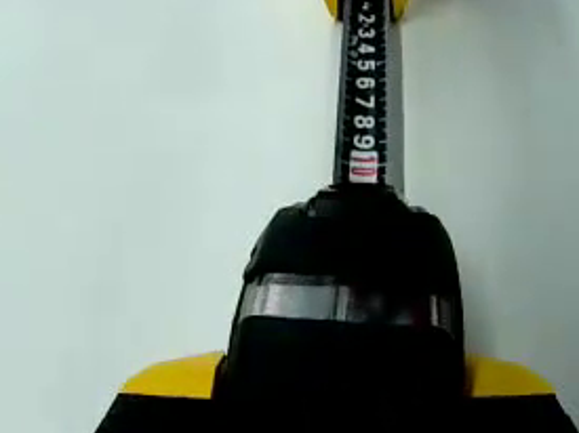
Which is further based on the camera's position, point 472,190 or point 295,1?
point 295,1

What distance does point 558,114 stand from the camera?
0.585 ft

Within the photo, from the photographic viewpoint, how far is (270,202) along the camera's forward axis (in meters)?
0.19

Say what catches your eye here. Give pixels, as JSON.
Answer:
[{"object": "tape case", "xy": [346, 368]}]

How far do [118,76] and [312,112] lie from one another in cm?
12.0

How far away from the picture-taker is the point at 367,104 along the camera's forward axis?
0.603 ft

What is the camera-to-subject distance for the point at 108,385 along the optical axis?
16.8 cm

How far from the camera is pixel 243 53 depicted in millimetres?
226

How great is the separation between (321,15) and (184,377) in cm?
19.8

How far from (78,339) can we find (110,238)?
0.05m

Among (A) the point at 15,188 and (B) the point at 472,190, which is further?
(A) the point at 15,188

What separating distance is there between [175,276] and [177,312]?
0.02m

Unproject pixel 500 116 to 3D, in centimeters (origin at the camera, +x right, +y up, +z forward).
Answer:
(9.6, 4.4, 18.4)

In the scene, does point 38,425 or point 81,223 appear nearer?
point 38,425

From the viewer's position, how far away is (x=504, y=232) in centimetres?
16.6

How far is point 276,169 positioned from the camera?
19.6 cm

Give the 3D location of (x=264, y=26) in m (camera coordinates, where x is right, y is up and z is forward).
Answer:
(-0.016, 0.104, 0.231)

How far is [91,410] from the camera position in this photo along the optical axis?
0.17 metres
